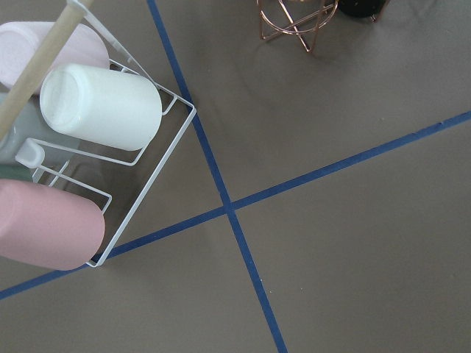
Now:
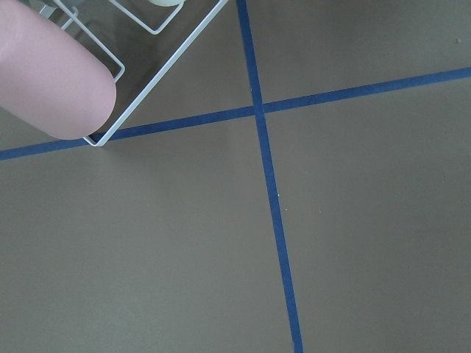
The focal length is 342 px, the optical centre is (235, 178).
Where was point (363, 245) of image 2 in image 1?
[348, 313]
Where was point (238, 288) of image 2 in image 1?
out of view
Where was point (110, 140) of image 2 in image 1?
[107, 258]
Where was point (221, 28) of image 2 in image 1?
[186, 148]
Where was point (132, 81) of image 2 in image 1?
[120, 204]
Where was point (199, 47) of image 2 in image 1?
[171, 167]
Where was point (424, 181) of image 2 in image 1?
[387, 242]
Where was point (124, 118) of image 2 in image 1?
[117, 238]
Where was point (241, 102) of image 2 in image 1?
[212, 205]
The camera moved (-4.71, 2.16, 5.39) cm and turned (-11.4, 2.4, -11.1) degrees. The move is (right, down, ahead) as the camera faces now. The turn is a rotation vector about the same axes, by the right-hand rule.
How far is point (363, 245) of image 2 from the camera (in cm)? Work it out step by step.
Match in image 1: (348, 313)
Lens distortion: small
With the camera's turn undone = (348, 313) rotated by (11.4, -2.4, 11.1) degrees = (306, 255)
Shift in x = 306 - 363 = -57 px
Pixels from centre = 306 - 235 = 71 px
Depth = (focal length * move right - pixels from centre * move ahead) / shift = (342 * (-4.71) - 71 * 5.39) / (-57) = (-1610.82 - 382.69) / (-57) = -1993.51 / (-57) = 35.0 cm
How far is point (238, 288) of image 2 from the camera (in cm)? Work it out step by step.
Match in image 1: out of view, so can't triangulate
Estimated depth ~ 36.3 cm
